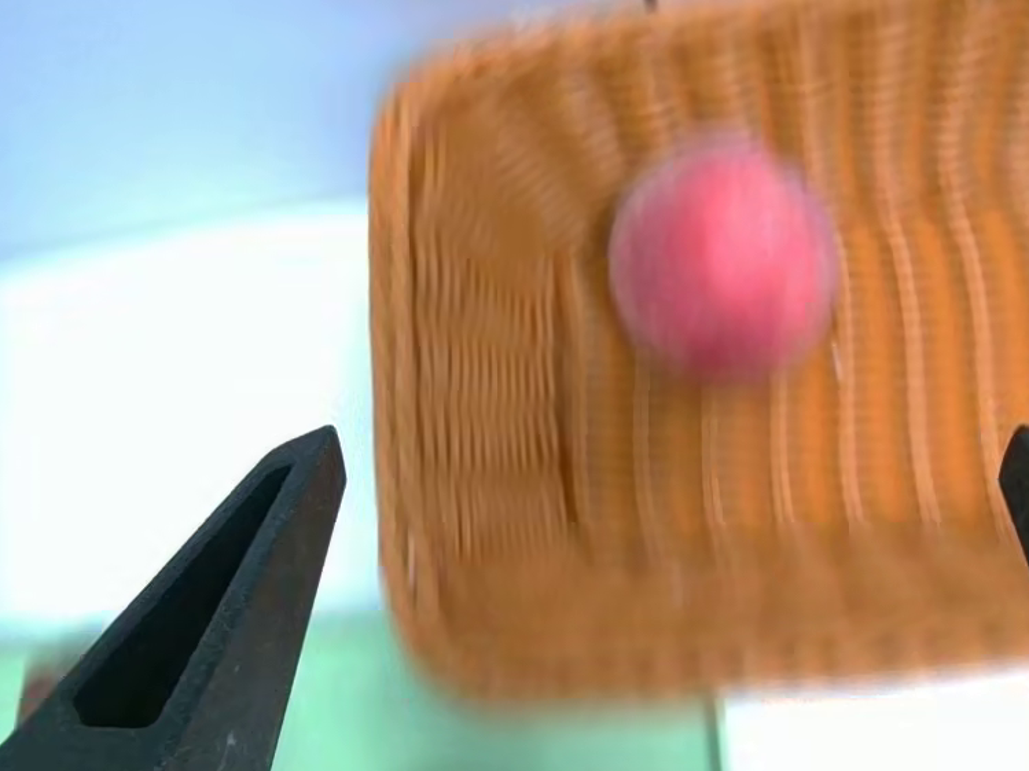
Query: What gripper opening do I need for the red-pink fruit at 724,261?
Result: about 6.7 centimeters
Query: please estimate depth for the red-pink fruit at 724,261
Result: about 24.6 centimeters
